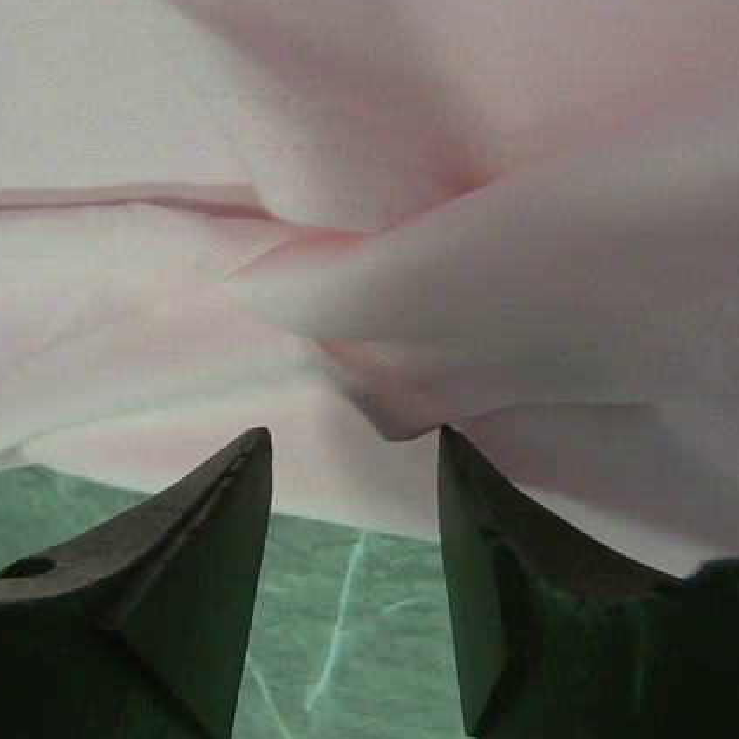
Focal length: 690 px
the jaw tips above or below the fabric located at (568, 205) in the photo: below
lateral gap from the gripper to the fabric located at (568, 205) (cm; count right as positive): +3.8
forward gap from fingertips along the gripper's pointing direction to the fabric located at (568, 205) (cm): 1.5
